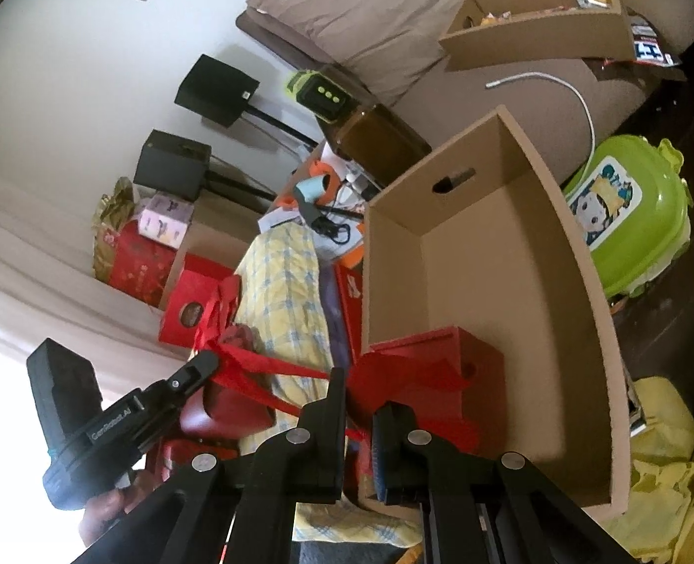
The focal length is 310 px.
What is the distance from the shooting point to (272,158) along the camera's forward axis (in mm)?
1083

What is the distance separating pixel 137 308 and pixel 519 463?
1100 mm

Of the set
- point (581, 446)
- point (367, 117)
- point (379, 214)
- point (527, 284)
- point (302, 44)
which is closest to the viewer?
point (581, 446)

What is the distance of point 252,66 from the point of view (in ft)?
2.708

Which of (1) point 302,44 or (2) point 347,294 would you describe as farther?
(1) point 302,44

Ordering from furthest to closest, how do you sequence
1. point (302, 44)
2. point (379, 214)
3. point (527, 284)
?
point (302, 44), point (379, 214), point (527, 284)

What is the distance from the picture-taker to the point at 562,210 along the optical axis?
187 mm

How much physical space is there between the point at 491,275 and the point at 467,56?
43.4 cm

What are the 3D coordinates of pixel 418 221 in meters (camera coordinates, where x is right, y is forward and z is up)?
(0.106, 0.442, 0.091)

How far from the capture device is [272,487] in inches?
2.47

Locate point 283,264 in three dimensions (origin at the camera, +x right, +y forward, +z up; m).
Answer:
(-0.079, 0.379, 0.022)

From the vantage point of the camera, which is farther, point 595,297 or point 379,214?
point 379,214

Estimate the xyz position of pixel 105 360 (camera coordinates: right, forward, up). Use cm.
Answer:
(-69.4, 65.0, -21.4)

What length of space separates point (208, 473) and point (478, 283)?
35.8cm

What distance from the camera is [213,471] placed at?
0.065m

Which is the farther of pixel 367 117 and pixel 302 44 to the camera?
pixel 302 44

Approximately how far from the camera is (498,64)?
405 millimetres

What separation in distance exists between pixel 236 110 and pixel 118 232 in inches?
20.19

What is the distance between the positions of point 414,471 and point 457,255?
0.364 metres

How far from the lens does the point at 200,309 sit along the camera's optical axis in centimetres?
85.3

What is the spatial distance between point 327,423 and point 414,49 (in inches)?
29.52

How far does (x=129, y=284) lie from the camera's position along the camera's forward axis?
83.5 cm

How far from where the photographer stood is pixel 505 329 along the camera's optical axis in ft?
0.996
